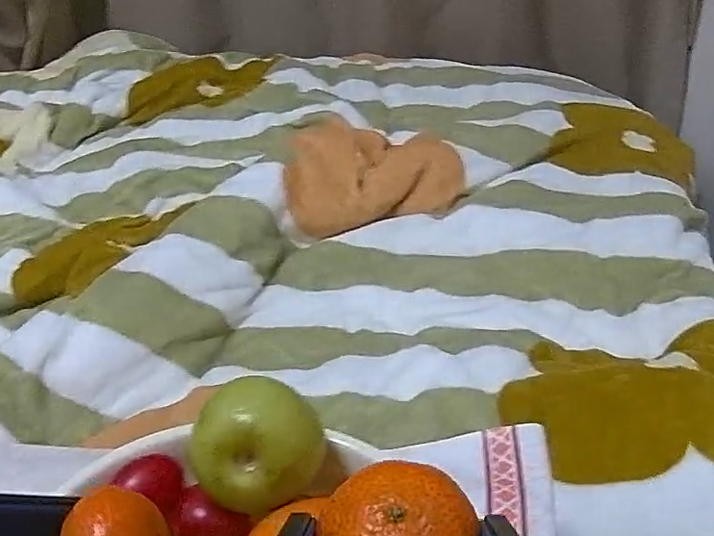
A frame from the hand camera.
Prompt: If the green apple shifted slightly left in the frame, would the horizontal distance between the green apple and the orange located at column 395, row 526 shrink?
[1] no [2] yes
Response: 1

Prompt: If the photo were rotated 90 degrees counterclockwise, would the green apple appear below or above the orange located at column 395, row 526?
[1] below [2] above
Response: 1

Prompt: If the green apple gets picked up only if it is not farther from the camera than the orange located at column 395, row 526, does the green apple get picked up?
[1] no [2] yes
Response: 1

